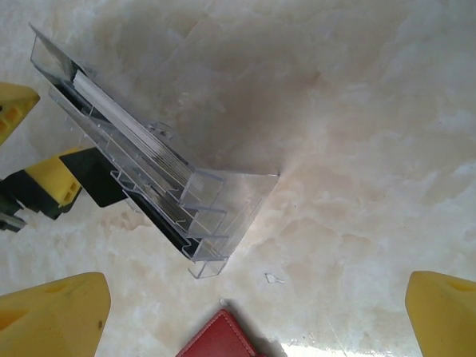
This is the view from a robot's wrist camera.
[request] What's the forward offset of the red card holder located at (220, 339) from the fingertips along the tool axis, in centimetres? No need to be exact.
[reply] 9
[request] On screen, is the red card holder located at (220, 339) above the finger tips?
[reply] no
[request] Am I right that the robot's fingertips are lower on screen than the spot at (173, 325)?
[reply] no
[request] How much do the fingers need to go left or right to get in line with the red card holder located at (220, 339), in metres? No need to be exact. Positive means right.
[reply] -0.03
